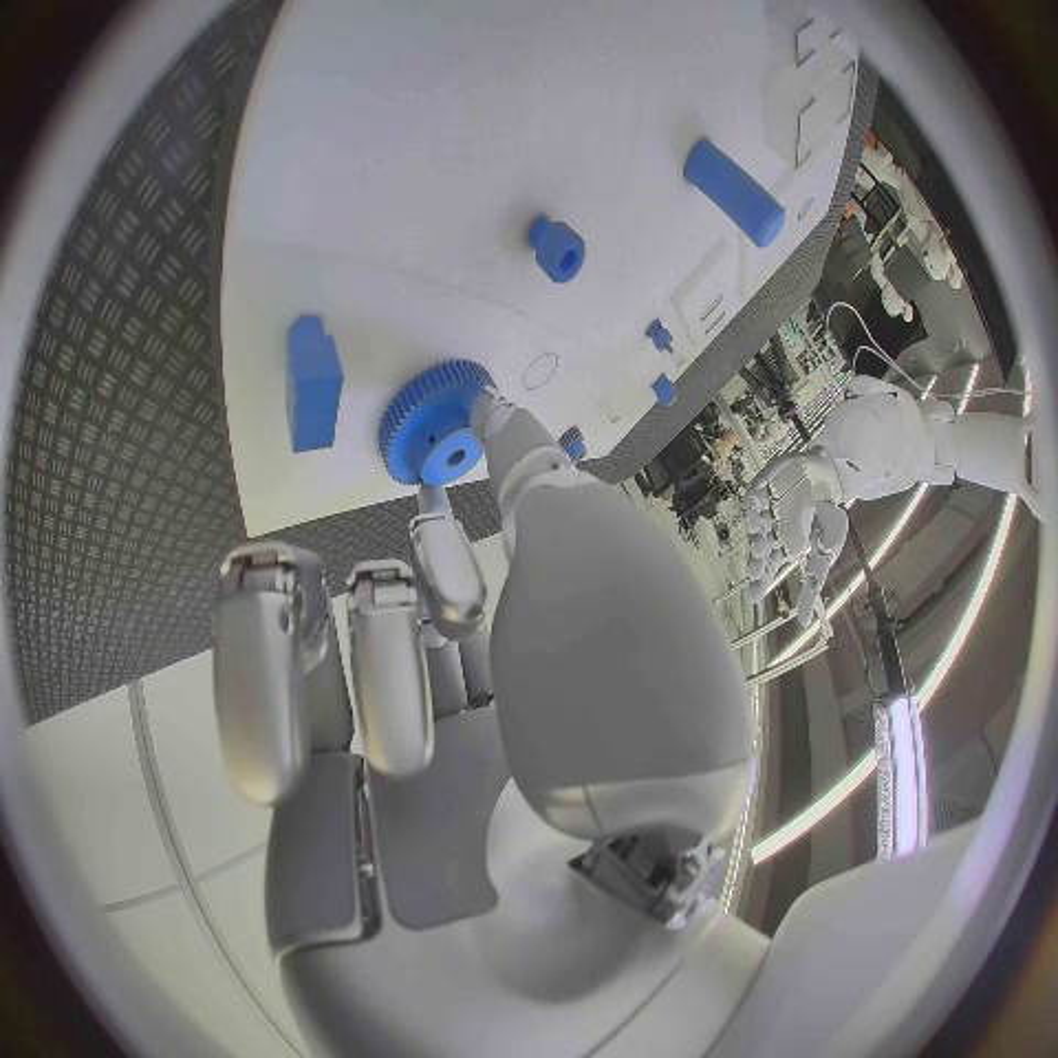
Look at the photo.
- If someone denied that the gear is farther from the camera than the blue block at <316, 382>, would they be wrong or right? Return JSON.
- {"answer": "wrong"}
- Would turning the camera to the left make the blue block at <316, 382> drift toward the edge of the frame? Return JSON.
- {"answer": "no"}
